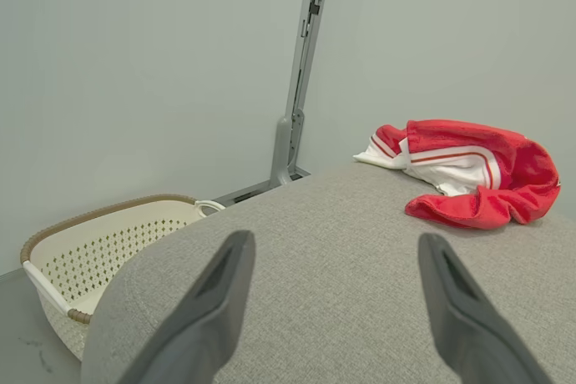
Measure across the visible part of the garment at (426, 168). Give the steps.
True size: about 25.8 cm
Opposite edges: (355, 158), (559, 189)
Size in the image = sqrt((559 - 355)^2 + (189 - 158)^2) = 206 px
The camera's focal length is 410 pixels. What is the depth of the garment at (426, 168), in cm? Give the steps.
Distance = focal length * true size / size in the image = 410 * 25.8 / 206 = 51.3 cm
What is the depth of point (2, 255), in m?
0.589
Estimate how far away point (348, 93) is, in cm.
98.3
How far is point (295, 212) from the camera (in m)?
0.408
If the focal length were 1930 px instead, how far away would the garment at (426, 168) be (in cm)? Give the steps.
Distance = focal length * true size / size in the image = 1930 * 25.8 / 206 = 241.7 cm
